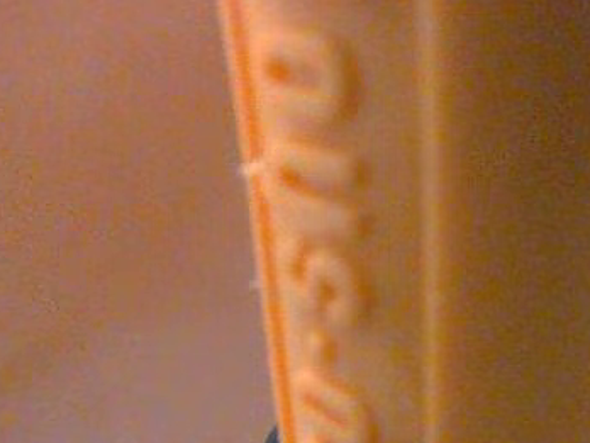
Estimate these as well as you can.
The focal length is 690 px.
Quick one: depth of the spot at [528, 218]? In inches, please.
1.9 inches
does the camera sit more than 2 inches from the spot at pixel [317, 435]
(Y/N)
Y
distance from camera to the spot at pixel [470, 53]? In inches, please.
1.8 inches
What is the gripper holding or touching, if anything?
It isn't clear, since the close-up doesn't show any gripper contact that I can make out.
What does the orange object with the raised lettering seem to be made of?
It looks like molded plastic.
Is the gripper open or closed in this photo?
I can't tell, because no gripper jaws can be clearly made out in this view.
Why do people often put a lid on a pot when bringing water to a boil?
A lid traps heat and steam, so the water boils faster.
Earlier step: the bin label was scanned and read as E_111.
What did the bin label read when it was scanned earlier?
E_111
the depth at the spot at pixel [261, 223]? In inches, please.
2.4 inches
